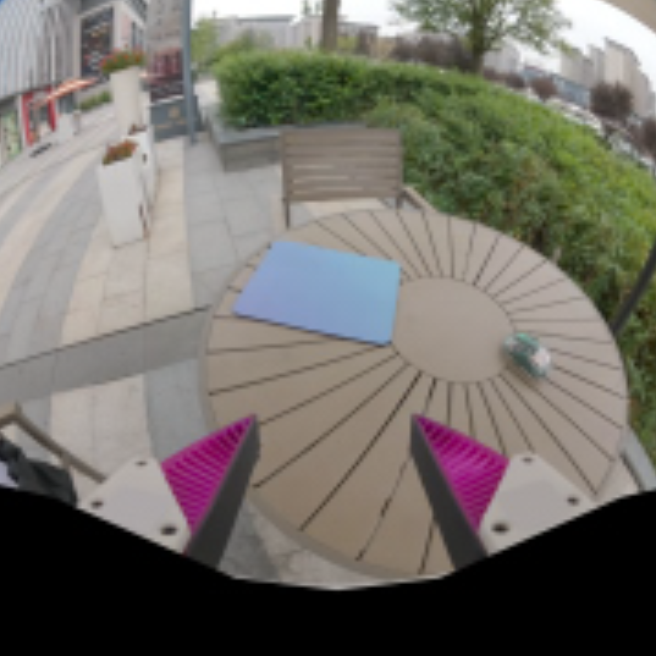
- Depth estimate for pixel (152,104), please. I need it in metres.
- around 3.329 metres
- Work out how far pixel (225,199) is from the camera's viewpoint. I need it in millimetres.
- around 2418 millimetres
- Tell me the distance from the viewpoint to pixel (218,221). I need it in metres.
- around 2.172 metres
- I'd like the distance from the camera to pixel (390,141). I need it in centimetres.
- around 110.9 centimetres
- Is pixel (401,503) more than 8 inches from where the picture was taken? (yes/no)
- yes
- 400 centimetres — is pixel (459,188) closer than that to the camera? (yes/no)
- yes
